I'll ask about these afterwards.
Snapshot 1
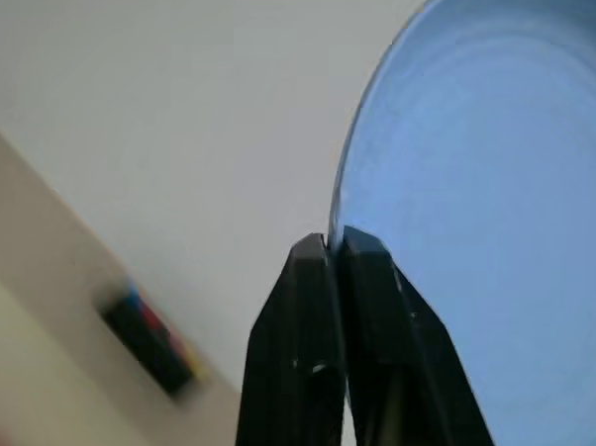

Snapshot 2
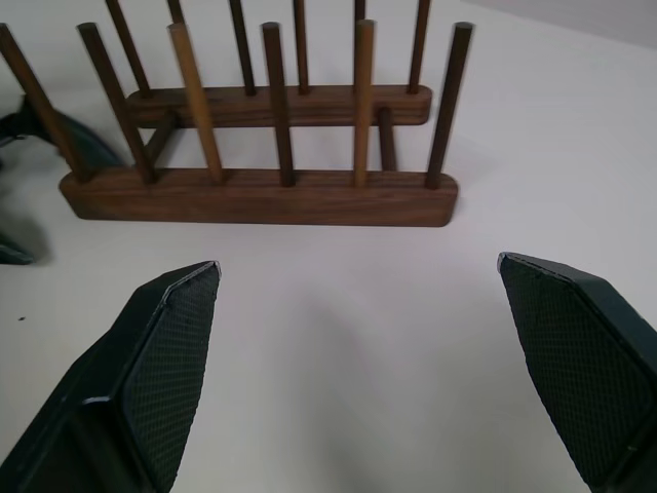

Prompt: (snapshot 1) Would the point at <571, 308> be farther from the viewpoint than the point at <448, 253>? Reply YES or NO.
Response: YES

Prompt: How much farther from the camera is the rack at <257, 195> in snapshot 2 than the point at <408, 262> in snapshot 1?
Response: 9.4 cm

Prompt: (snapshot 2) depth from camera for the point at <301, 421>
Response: 14.8 cm

